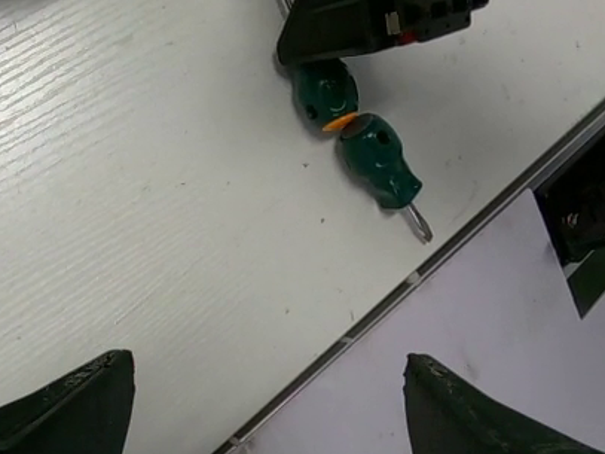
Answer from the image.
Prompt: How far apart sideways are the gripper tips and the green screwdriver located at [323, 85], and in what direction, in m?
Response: 0.024m right

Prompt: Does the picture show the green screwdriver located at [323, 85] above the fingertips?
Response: yes

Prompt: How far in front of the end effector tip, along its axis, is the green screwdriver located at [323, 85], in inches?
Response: roughly 8.5in

